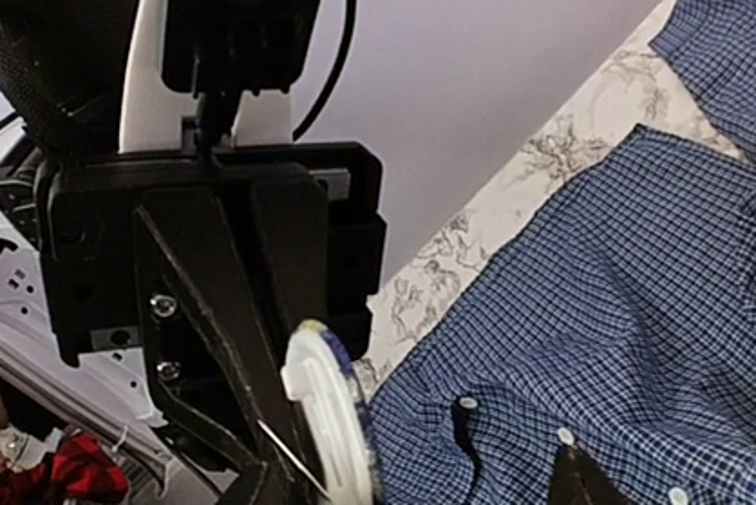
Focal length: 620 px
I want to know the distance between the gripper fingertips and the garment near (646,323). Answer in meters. 0.328 m
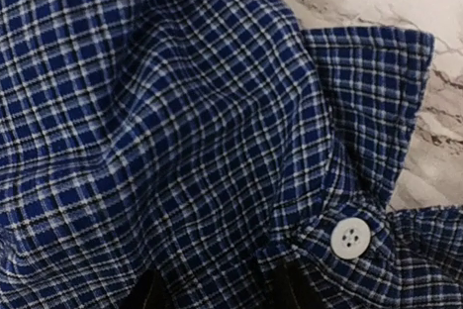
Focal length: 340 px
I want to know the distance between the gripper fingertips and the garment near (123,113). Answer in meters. 0.058 m
